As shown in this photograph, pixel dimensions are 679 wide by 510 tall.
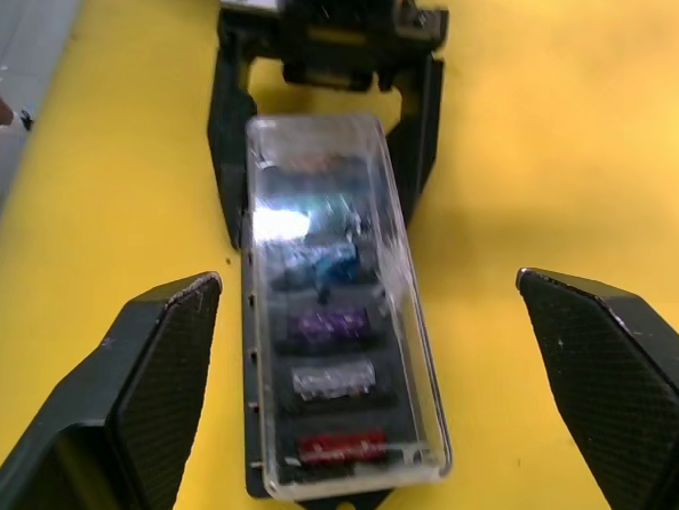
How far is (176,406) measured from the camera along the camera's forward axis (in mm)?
75

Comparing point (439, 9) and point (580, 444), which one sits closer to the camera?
point (580, 444)

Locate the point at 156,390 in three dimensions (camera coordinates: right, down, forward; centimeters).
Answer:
(-2.8, 2.0, 6.7)

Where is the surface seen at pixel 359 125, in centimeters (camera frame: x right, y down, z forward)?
(0.7, -4.3, 14.8)

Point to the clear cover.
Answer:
(342,317)

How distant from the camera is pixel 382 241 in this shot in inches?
5.33

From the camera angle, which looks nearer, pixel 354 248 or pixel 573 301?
pixel 573 301

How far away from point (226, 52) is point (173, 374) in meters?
0.123

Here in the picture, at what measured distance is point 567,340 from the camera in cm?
8.5

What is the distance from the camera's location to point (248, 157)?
0.469ft

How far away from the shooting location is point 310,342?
12.1 centimetres

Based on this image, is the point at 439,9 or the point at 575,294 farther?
the point at 439,9

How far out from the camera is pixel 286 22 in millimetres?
144

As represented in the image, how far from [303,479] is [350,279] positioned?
0.053 m

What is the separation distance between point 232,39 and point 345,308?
0.333 feet

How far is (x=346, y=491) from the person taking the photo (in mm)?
108

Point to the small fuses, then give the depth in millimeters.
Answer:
(333, 382), 117 millimeters

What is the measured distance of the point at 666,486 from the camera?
0.206ft
